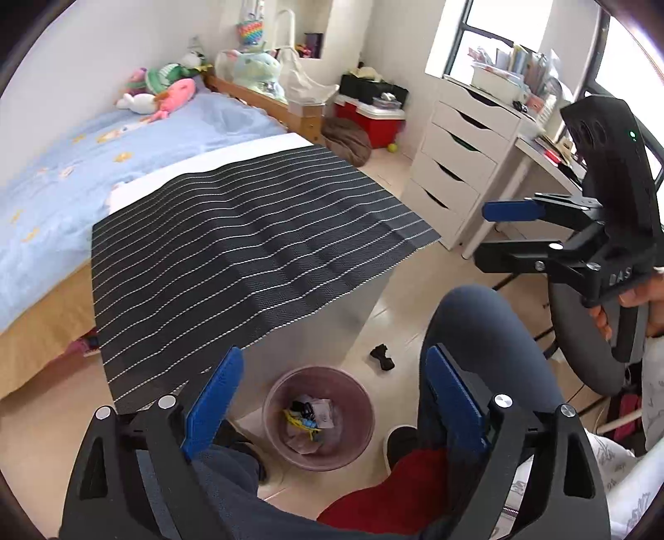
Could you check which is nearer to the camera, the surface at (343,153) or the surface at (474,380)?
The surface at (474,380).
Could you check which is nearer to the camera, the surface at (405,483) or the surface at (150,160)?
The surface at (405,483).
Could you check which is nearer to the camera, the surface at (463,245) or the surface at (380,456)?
The surface at (380,456).
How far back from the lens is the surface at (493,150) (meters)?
0.693 metres.
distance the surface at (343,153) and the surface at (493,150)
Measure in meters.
0.830 metres.
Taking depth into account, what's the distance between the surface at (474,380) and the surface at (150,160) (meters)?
0.711 metres.
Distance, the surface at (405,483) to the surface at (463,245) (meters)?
1.092 metres.
